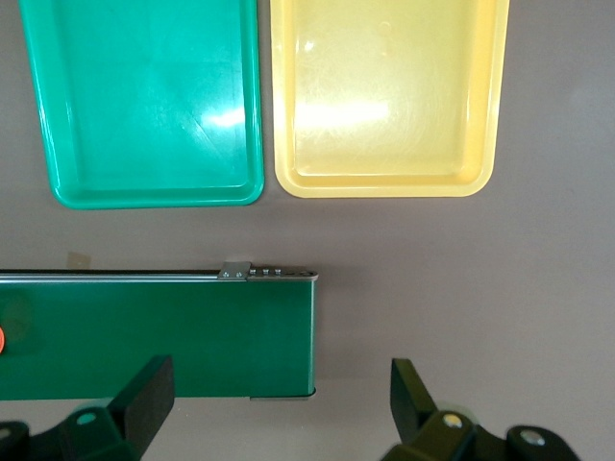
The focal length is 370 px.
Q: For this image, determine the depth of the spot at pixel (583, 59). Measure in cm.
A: 45.4 cm
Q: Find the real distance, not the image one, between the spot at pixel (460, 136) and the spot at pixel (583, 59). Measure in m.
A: 0.174 m
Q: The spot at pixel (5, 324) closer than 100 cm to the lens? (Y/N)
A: Y
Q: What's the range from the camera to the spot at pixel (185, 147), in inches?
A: 18.0 in
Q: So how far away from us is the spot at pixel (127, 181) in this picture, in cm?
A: 46.2 cm
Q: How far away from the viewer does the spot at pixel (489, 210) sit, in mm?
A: 489 mm
